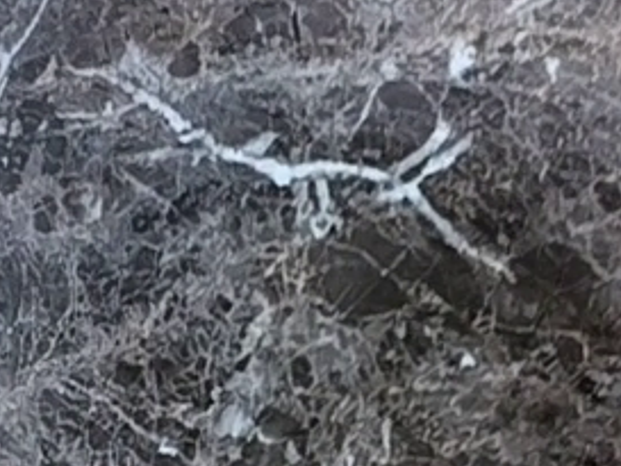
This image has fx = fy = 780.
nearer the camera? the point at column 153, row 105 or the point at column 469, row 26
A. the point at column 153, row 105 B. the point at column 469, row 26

B

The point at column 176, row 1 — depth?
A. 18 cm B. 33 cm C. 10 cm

B

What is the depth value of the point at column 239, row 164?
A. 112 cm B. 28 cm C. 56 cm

B

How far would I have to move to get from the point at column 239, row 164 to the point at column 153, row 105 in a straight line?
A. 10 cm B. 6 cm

B

